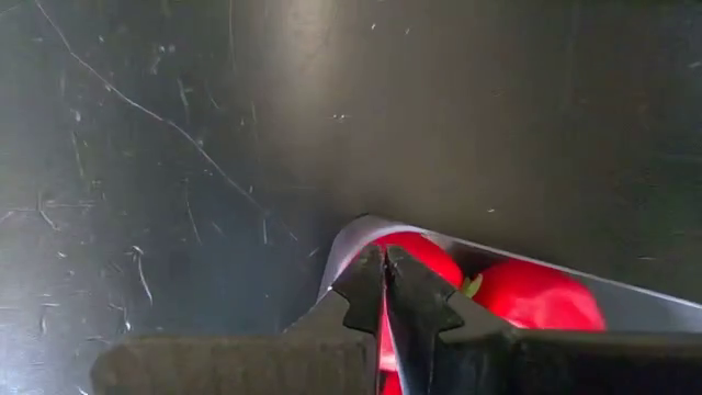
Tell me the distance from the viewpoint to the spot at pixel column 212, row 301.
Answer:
20.2 centimetres
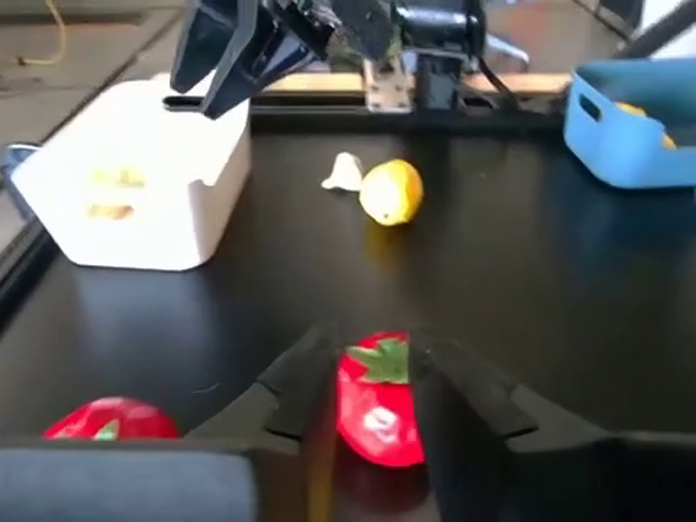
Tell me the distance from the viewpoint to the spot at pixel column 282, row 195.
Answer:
45.9 centimetres
